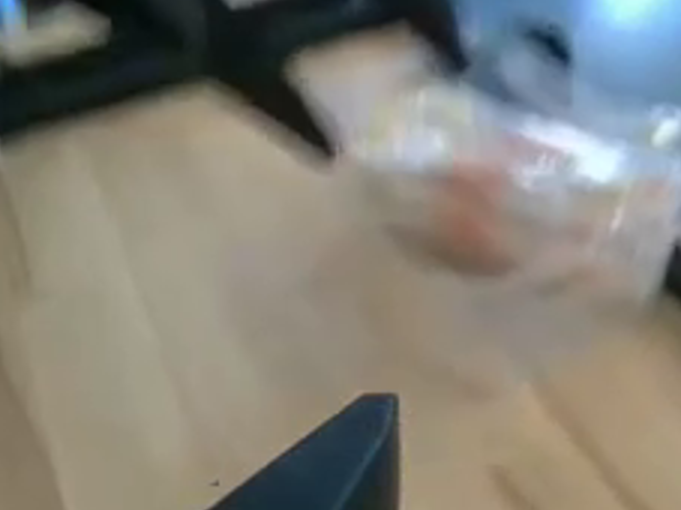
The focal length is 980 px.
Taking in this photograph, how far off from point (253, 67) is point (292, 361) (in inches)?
12.34

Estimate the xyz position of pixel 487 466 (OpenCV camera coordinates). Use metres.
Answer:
(0.069, 0.098, 0.446)

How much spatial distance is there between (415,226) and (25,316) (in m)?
0.222

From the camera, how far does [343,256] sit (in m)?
0.570

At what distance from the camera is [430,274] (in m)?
0.547

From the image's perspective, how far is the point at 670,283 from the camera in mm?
508

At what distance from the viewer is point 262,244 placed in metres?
0.587

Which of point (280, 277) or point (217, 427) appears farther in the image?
point (280, 277)

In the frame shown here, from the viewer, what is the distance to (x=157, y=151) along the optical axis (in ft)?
2.206

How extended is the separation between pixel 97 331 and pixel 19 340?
0.041 m

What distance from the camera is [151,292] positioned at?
0.567m

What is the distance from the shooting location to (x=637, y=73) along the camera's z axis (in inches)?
87.08

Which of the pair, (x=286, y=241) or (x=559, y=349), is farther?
(x=286, y=241)

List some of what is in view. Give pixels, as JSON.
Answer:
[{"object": "transparent bin", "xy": [532, 196]}]

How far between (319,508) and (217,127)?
24.62 inches

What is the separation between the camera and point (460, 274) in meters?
0.542

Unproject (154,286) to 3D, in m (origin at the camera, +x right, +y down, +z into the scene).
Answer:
(-0.103, 0.018, 0.571)

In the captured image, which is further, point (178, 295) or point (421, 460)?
point (178, 295)
